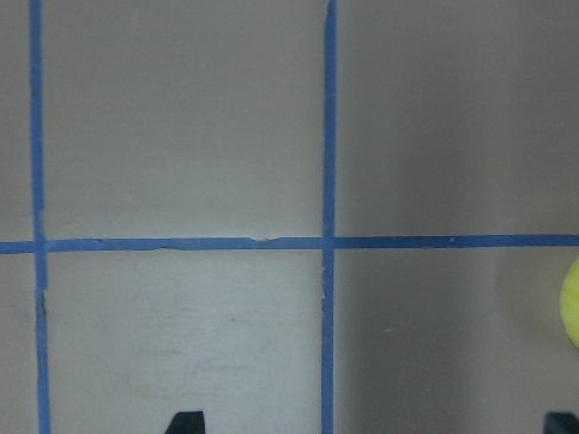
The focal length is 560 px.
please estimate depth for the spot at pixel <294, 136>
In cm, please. About 45.5 centimetres from the camera.
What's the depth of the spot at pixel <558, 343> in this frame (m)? Roughly 0.456 metres.
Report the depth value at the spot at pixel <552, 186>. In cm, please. 44.2 centimetres from the camera.
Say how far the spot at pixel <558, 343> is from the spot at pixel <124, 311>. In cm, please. About 36.7 centimetres, straight-line.
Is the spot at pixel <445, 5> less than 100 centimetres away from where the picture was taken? yes
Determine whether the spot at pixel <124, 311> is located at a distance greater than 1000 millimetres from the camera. no
